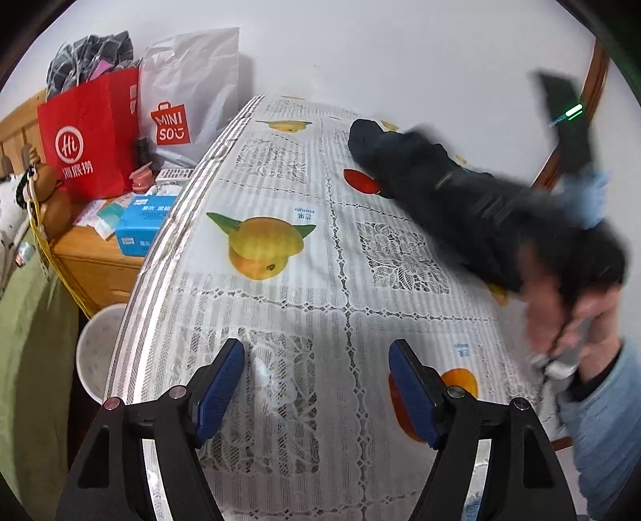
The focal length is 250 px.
How far is the point at x=466, y=146 to the blue box at x=144, y=226 (cm)?
80.3 centimetres
The white Miniso bag or the point at x=433, y=396: which one is farther away from the camera?
The white Miniso bag
I want the one farther from the camera, the point at x=189, y=192 or the counter at x=289, y=320.
The point at x=189, y=192
